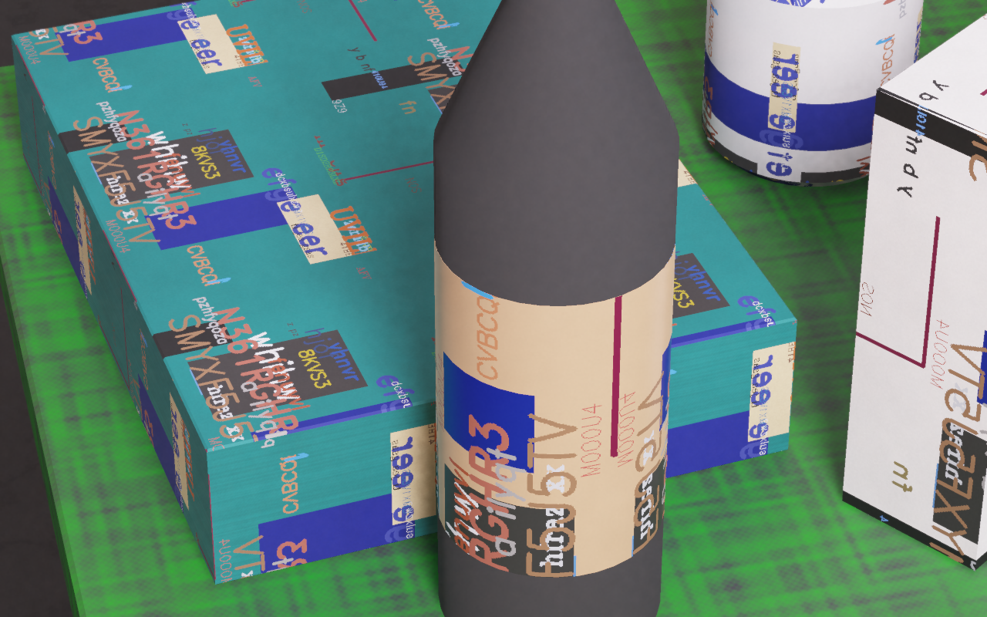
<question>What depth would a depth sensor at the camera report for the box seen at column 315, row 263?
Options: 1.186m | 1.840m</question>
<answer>1.186m</answer>
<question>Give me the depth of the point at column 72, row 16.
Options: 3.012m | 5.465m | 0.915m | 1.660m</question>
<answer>3.012m</answer>
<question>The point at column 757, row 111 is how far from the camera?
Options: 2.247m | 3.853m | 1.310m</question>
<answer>1.310m</answer>
